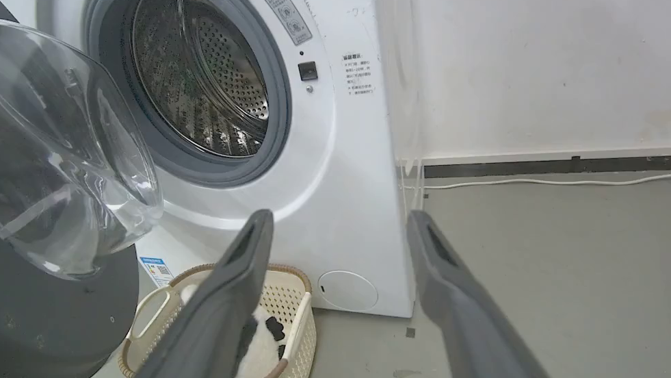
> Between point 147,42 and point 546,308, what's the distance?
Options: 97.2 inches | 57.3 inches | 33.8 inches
33.8 inches
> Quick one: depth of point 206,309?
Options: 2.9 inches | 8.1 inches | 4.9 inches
2.9 inches
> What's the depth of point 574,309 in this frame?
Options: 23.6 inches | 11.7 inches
23.6 inches
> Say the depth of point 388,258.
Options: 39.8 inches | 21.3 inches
21.3 inches
